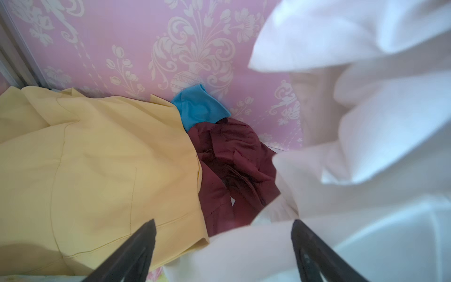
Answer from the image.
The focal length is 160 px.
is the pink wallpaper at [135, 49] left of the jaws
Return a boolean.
True
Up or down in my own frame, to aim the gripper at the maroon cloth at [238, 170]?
Down.
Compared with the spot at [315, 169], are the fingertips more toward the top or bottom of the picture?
Bottom.
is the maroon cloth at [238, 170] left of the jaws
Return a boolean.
False
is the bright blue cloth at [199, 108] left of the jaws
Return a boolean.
True
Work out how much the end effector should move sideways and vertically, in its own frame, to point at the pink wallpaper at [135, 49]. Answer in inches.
6.7 inches to the left, then 3.7 inches up.
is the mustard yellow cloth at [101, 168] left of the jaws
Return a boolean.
True
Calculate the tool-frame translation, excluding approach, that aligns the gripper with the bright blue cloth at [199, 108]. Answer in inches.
2.3 inches to the left, then 1.2 inches down.
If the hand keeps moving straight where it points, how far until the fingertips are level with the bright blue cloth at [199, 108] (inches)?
13.4 inches.
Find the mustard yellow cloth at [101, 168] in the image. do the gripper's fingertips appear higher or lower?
Lower.
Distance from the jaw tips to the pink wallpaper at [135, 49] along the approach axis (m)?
0.290 meters.
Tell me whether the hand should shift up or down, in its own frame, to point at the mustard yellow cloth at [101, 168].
Down.
